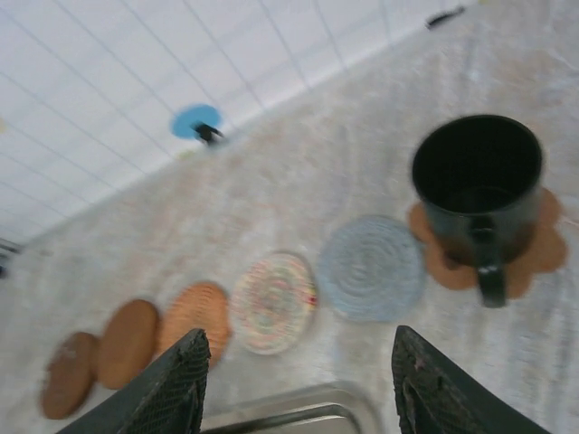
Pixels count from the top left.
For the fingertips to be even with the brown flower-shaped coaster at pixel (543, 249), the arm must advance 169mm.
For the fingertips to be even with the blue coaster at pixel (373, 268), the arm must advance 212mm.
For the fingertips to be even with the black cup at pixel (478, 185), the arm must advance 220mm.
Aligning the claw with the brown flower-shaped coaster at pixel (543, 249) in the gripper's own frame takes 192mm to the right and 70mm down.
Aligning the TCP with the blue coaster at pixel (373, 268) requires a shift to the right.
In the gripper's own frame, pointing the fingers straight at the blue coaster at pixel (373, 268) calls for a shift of 71mm to the right and 118mm down.
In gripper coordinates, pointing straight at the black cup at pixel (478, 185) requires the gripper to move down.
